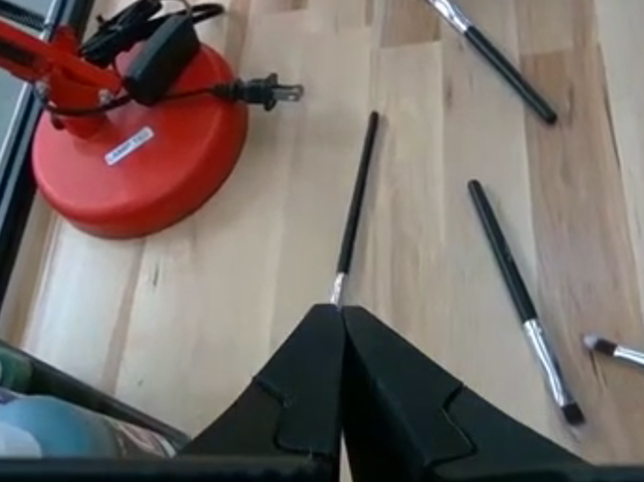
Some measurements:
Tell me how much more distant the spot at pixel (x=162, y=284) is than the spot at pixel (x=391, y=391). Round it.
0.28 m
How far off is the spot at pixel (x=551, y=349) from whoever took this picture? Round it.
0.28 m
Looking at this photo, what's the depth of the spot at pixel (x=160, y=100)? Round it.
0.37 m
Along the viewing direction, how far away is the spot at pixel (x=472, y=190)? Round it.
0.33 m
